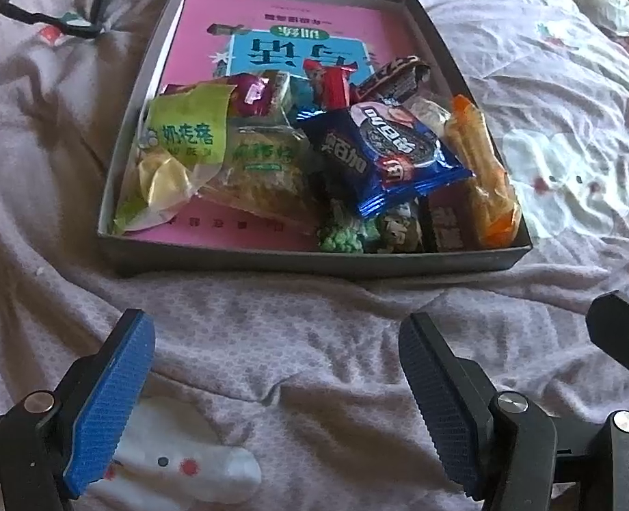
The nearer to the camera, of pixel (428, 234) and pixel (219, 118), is pixel (219, 118).
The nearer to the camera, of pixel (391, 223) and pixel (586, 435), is pixel (586, 435).
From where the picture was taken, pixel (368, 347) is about 213 mm away.
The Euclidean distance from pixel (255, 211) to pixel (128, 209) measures 62 mm.
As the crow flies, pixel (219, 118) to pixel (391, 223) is 101 mm.
